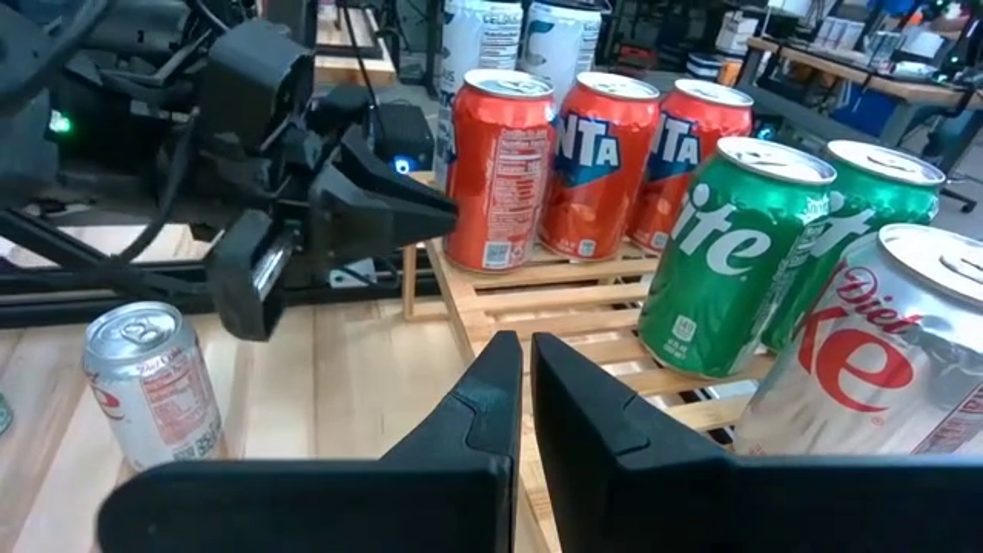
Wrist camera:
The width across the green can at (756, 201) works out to 5.9 centimetres.
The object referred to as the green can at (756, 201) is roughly 12.5 centimetres long.
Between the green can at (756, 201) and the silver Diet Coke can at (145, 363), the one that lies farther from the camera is the silver Diet Coke can.
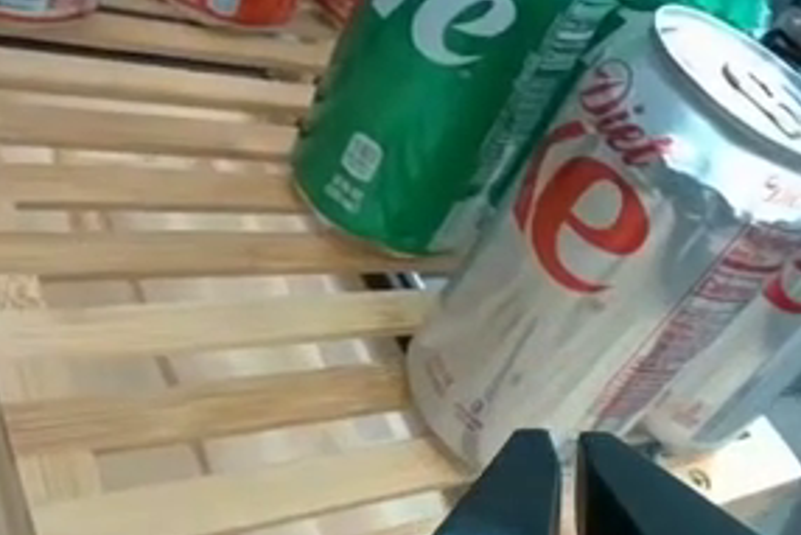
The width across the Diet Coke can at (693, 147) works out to 6.1 centimetres.
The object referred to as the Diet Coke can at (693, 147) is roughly 12.8 centimetres long.
